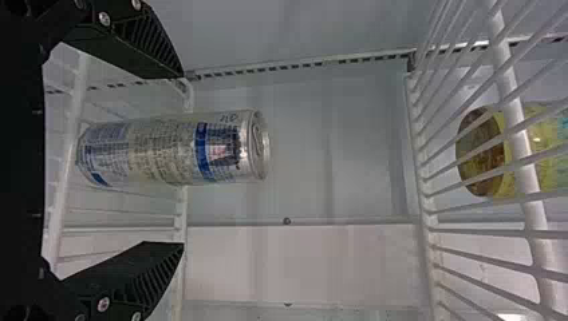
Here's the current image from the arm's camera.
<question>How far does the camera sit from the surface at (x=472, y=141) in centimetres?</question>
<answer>20.0 centimeters</answer>
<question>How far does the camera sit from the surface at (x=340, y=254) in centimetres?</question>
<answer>31.9 centimeters</answer>
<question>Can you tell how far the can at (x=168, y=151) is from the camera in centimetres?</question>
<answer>19.6 centimeters</answer>
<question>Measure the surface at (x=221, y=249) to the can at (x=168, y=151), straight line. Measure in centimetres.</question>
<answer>18.5 centimeters</answer>
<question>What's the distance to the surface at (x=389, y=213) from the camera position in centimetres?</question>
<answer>34.1 centimeters</answer>
